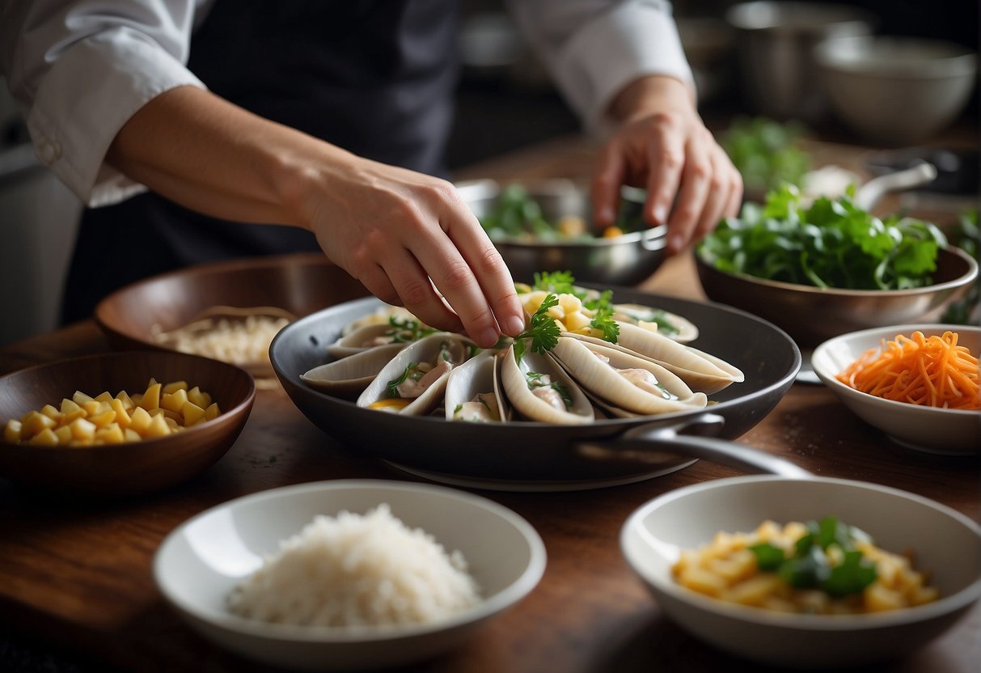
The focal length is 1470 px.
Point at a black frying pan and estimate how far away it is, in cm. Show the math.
Location: (548, 441)
Opposite edges: (309, 417), (784, 393)
Apparent size = sqrt((784 - 309)^2 + (417 - 393)^2) = 476 px
Actual size: about 25.7 cm
Distance from the camera = focal length * actual size / apparent size = 1470 * 25.7 / 476 = 79.4 cm
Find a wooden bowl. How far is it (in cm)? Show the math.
Location: (228, 290)
Opposite edges: (96, 318), (359, 282)
Apparent size = sqrt((359 - 96)^2 + (318 - 282)^2) = 265 px
Actual size: about 19.5 cm
Distance from the camera = focal length * actual size / apparent size = 1470 * 19.5 / 265 = 108.2 cm
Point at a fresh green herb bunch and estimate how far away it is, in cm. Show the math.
Location: (825, 244)
Opposite edges: (708, 236), (943, 247)
Apparent size = sqrt((943 - 708)^2 + (247 - 236)^2) = 235 px
Actual size: about 16.4 cm
Distance from the camera = focal length * actual size / apparent size = 1470 * 16.4 / 235 = 102.6 cm
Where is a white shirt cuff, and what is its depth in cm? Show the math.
Location: (98, 107)
Opposite edges: (61, 178), (139, 32)
Apparent size = sqrt((139 - 61)^2 + (178 - 32)^2) = 166 px
Actual size: about 10.7 cm
Distance from the camera = focal length * actual size / apparent size = 1470 * 10.7 / 166 = 94.8 cm
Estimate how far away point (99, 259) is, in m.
1.25
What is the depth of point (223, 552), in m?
0.72
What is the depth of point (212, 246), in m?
1.26
